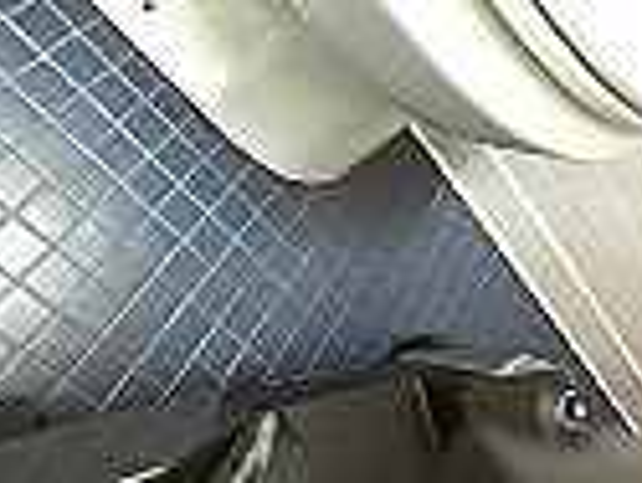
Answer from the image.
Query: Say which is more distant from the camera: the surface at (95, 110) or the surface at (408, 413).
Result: The surface at (95, 110) sits farther back.
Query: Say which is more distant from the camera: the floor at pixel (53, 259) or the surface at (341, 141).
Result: The surface at (341, 141) sits farther back.
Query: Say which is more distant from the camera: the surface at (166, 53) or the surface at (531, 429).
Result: The surface at (166, 53) sits farther back.
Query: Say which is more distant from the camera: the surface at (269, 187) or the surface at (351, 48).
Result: The surface at (269, 187) sits farther back.
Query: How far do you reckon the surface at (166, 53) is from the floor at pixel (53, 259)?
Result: The distance is about 298 mm.
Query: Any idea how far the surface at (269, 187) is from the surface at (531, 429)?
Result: Roughly 459 mm.
